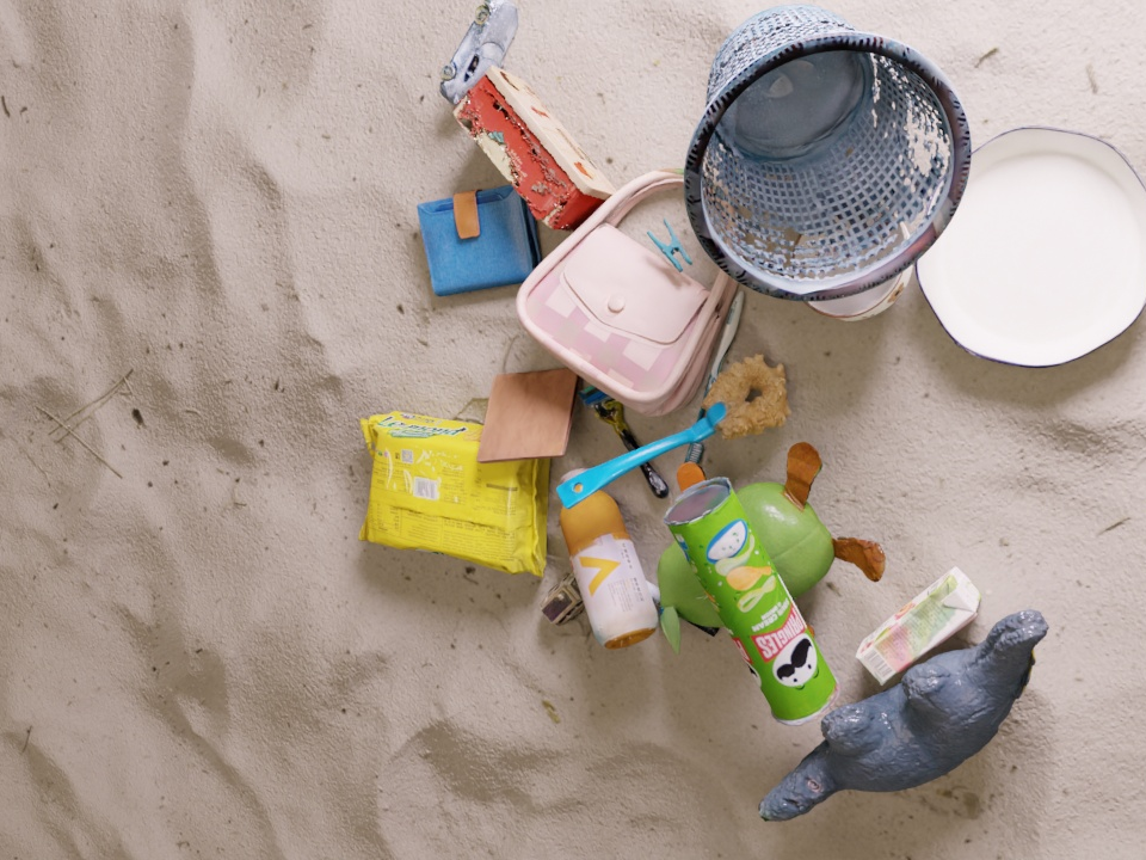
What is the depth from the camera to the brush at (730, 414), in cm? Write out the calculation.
Edges: (556, 489), (788, 397)
Real size across the line of sight ≈ 24.2 cm
Apparent size = √((788 − 556)² + (489 − 397)²) = 250 px
Focal length ≈ 1100 px
Distance from the camera = focal length × real size / apparent size = 1100 × 24.2 / 250 = 106.5 cm
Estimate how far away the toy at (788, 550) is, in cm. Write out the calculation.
Edges: (660, 626), (882, 550)
Real size across the line of sight ≈ 23.1 cm
Apparent size = √((882 − 660)² + (626 − 550)²) = 235 px
Distance from the camera = focal length × real size / apparent size = 1100 × 23.1 / 235 = 108.1 cm
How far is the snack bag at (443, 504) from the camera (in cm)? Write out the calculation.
Edges: (368, 491), (550, 491)
Real size across the line of sight ≈ 20.2 cm
Apparent size = 550 − 368 = 182 px
Distance from the camera = focal length × real size / apparent size = 1100 × 20.2 / 182 = 122.1 cm
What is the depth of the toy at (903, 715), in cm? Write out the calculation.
Edges: (759, 815), (1034, 660)
Real size across the line of sight ≈ 29.4 cm
Apparent size = √((1034 − 759)² + (815 − 660)²) = 316 px
Distance from the camera = focal length × real size / apparent size = 1100 × 29.4 / 316 = 102.3 cm
